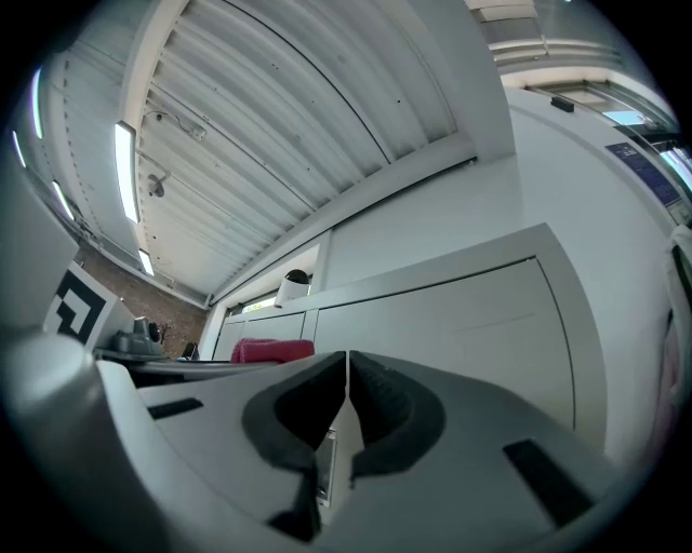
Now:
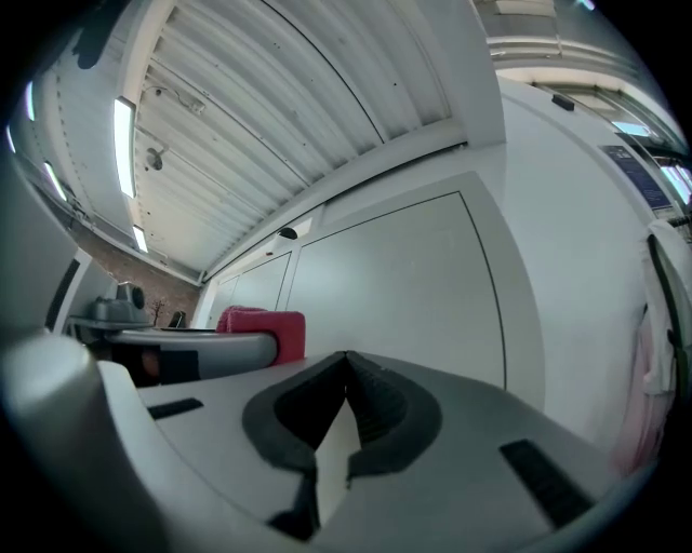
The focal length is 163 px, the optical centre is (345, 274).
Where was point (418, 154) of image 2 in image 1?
[427, 173]
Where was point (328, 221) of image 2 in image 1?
[336, 247]
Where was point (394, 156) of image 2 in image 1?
[402, 176]
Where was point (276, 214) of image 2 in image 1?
[282, 240]
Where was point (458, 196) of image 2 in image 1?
[533, 262]
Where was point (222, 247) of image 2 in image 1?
[228, 272]
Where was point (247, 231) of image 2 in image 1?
[253, 257]
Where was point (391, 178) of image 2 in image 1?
[401, 200]
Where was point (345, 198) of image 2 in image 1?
[353, 222]
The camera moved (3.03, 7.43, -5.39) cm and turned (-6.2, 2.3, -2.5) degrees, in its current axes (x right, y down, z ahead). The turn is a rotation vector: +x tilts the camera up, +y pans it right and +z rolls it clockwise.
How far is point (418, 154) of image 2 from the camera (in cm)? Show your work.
Match in image 1: (427, 173)
Lens distortion: too large to triangulate
Depth ≈ 82.0 cm
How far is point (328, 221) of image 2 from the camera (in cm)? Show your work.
Match in image 1: (336, 247)
Lens distortion: small
With the camera's turn undone = (336, 247) rotated by (6.2, -2.3, 2.5) degrees = (331, 228)
Shift in y = 228 - 221 = 7 px, too small to triangulate
Depth ≈ 114.5 cm
